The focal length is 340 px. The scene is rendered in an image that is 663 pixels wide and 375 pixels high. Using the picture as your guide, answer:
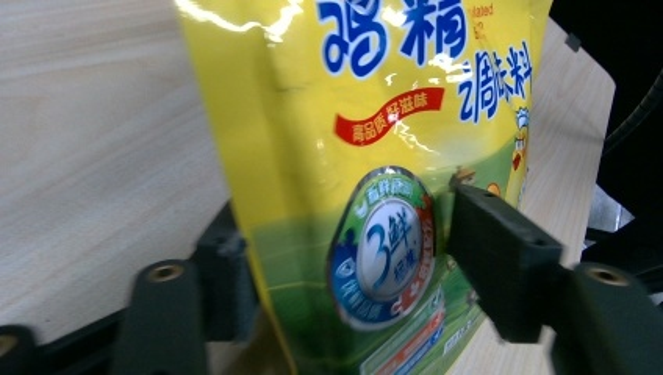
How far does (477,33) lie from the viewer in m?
0.088

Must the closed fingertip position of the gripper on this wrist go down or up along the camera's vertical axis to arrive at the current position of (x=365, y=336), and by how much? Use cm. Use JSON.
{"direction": "down", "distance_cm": 2.8}

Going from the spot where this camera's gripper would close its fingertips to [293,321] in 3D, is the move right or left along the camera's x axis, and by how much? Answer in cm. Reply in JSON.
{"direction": "left", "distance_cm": 1.8}

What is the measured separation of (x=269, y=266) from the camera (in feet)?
0.211

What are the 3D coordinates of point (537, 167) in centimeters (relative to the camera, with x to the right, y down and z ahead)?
(16.6, -1.5, 26.9)

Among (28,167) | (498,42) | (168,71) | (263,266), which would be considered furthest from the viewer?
(168,71)

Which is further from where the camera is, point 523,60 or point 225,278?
point 523,60

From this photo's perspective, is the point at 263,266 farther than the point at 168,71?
No

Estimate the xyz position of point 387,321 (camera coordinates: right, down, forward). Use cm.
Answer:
(1.4, 3.3, 8.2)

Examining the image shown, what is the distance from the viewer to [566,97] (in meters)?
0.372

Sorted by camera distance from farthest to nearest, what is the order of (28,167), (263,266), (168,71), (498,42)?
(168,71)
(28,167)
(498,42)
(263,266)

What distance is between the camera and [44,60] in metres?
0.137

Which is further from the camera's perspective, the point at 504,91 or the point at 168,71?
the point at 168,71

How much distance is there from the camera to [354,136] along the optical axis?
0.219 feet

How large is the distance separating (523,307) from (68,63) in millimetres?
183

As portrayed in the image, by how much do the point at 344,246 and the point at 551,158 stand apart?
289 millimetres

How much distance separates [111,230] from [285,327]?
84 millimetres

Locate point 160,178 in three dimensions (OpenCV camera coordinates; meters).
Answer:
(-0.068, -0.003, 0.134)

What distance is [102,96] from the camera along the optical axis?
0.459 feet

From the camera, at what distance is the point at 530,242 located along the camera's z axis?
0.224 ft

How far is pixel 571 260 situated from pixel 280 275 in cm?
24.4

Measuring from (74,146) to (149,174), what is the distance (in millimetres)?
28

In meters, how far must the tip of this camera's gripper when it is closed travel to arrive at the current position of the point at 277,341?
0.061

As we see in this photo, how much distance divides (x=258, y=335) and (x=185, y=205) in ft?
0.188

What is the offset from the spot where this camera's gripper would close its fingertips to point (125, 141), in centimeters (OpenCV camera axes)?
(-9.3, -2.5, 2.3)

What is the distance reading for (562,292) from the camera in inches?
2.64

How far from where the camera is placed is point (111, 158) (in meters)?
0.130
